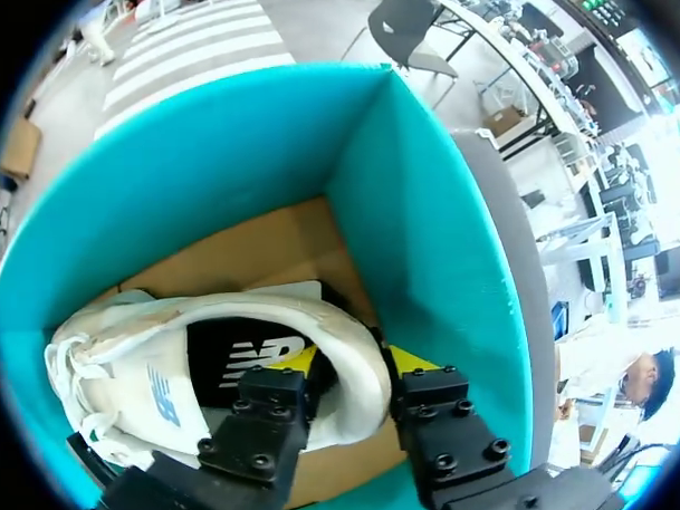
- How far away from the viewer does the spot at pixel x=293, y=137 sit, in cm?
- about 10.4 cm
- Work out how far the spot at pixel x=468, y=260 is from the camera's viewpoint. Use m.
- about 0.085 m
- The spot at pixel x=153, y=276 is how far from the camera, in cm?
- about 15.1 cm
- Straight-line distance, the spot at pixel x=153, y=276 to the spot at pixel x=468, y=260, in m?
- about 0.219 m
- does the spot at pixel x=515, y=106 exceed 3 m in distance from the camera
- no
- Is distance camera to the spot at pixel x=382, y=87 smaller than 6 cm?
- no
